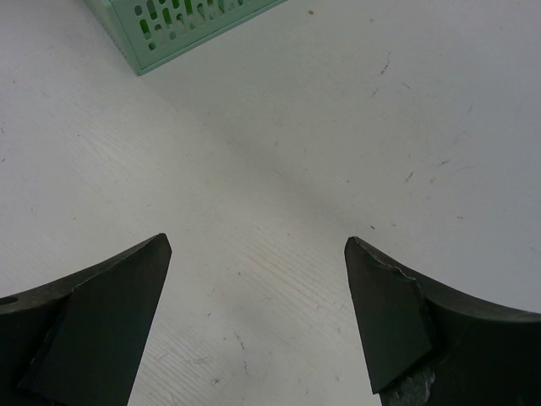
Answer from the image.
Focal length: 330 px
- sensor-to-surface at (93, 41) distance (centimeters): 36.4
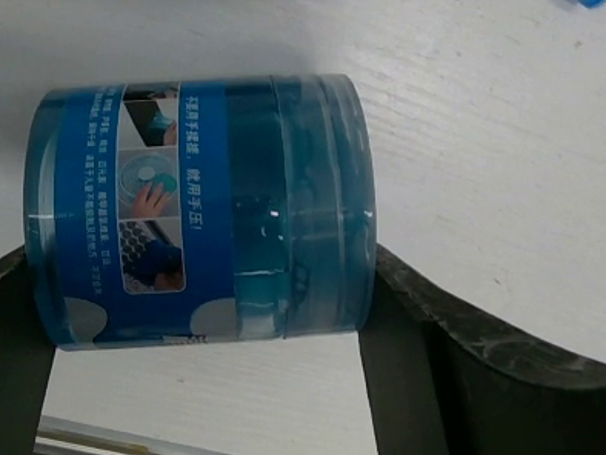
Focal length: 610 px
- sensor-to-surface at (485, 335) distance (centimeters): 9.1
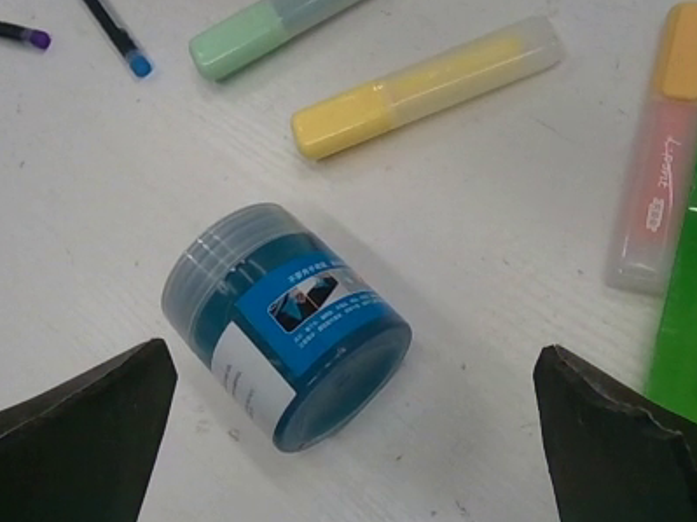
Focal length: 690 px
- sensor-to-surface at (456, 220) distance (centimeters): 28.4
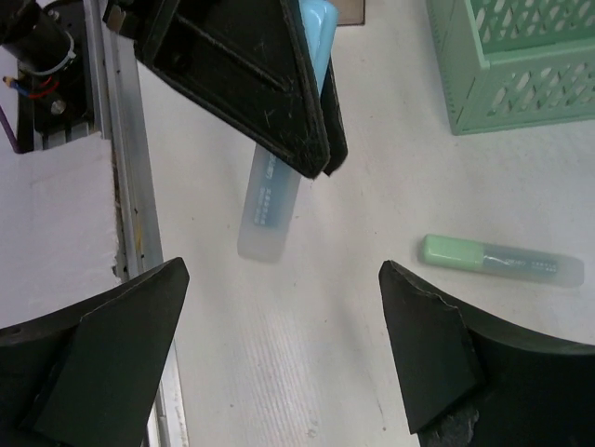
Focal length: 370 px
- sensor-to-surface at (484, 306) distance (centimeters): 28.6
